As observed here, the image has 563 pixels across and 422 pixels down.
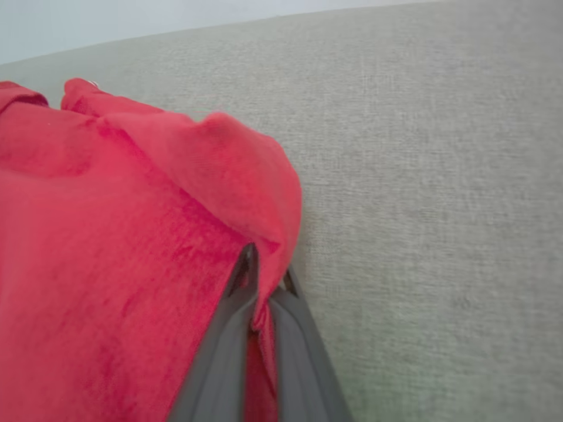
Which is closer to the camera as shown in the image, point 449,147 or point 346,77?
point 449,147

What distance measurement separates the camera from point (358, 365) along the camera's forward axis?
0.330 ft

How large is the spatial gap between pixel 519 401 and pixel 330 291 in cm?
7.1

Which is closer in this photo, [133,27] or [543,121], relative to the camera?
[543,121]

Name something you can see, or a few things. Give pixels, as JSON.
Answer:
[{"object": "garment", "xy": [87, 234]}]

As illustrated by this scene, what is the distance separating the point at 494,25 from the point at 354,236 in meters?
0.224

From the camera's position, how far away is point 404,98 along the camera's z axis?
0.590ft

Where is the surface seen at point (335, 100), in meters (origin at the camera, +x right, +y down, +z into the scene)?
(0.033, -0.070, 0.187)

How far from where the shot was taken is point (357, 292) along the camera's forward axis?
0.378 ft

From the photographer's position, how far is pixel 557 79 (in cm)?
17.5

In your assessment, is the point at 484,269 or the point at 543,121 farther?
the point at 543,121

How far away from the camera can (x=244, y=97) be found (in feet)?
0.675

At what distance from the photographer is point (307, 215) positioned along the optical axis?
5.39 inches

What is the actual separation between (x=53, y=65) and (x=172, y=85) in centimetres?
23.5

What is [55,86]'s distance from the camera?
0.928 ft

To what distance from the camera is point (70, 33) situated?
626 millimetres

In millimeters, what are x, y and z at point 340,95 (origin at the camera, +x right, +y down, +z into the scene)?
(37, -73, 190)

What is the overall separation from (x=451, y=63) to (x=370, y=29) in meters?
0.082
